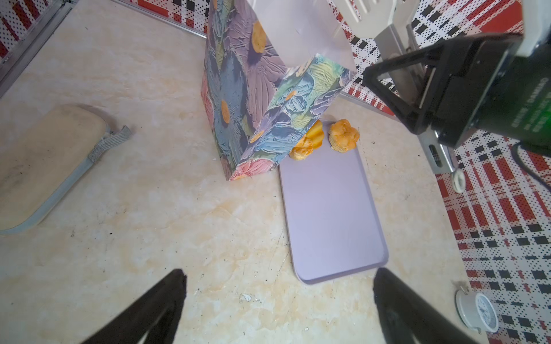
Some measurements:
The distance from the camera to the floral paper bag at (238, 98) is 26 cm.
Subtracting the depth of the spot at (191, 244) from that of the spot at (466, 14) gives 17 cm.
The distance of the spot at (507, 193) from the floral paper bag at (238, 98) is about 84 cm.
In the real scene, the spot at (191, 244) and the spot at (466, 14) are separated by 82 cm, point to point.
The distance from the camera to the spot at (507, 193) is 59 cm.
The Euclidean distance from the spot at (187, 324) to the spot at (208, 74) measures 39 cm.
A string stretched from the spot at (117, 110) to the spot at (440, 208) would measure 93 cm.
